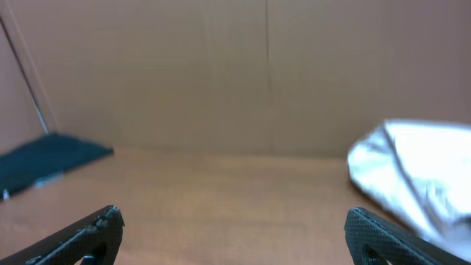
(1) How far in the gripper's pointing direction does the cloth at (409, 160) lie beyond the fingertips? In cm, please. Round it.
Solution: 25 centimetres
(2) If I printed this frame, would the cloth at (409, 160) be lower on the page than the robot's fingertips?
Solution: no
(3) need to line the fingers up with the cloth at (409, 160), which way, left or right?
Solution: right
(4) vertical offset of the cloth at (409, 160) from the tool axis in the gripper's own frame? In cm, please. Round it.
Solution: 13 centimetres down
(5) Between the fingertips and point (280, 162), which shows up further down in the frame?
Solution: the fingertips
